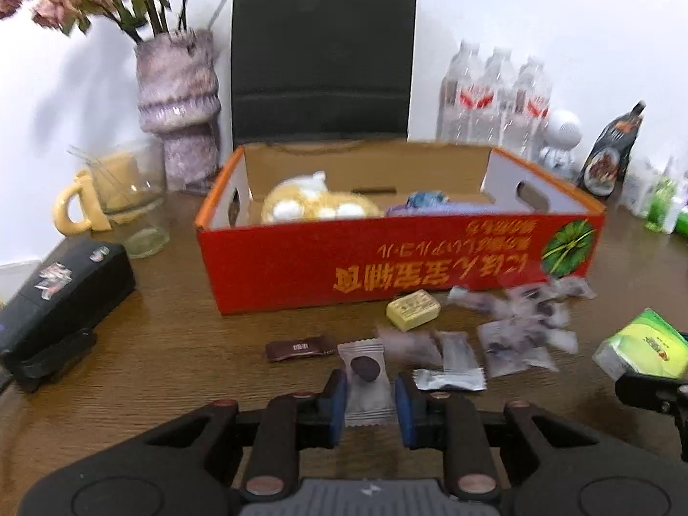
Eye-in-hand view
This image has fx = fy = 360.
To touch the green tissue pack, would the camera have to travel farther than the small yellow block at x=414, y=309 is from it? no
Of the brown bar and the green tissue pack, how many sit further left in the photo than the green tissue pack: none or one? one
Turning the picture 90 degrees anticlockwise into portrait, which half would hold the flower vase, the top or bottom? bottom
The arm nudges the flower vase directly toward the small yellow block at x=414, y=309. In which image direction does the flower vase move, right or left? right
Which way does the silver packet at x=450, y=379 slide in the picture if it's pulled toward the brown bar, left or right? left
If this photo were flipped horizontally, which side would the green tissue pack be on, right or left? left
